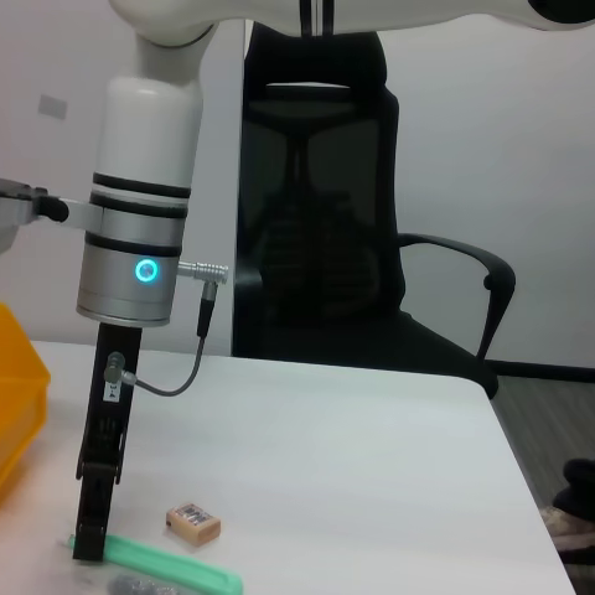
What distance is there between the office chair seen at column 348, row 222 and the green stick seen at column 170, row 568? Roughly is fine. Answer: 59in.
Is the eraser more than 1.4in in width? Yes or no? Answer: No.
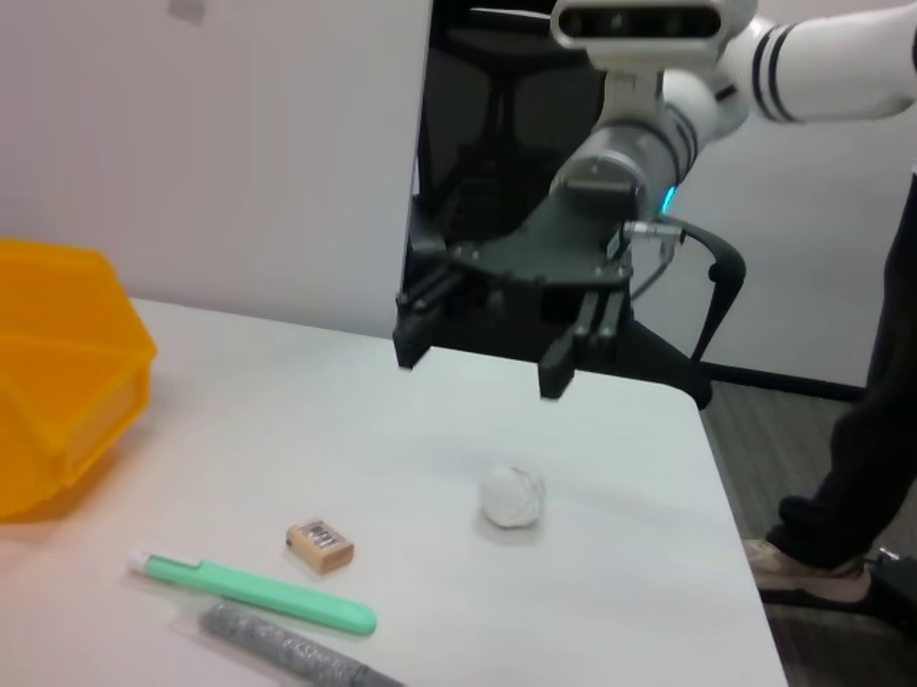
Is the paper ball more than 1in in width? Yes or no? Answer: Yes.
